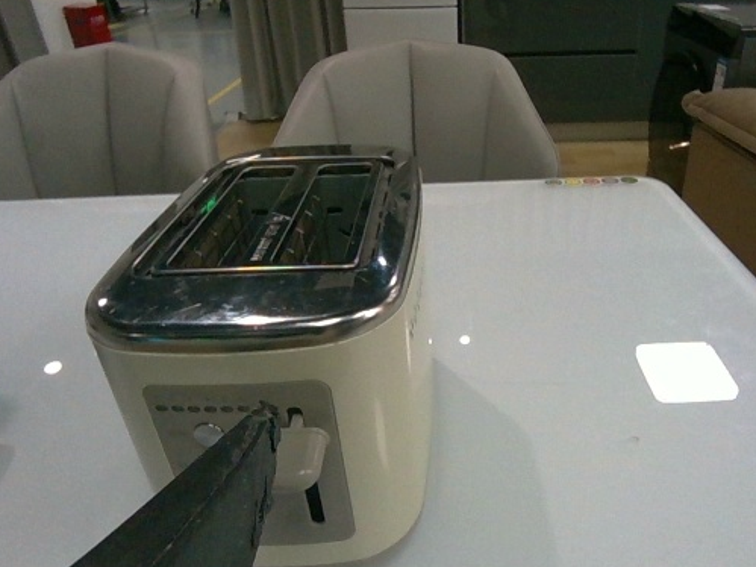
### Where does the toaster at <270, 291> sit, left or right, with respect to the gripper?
left

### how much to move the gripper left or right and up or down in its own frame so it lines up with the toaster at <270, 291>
left 8.9 centimeters and down 7.1 centimeters

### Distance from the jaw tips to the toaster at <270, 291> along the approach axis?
15.3 centimeters

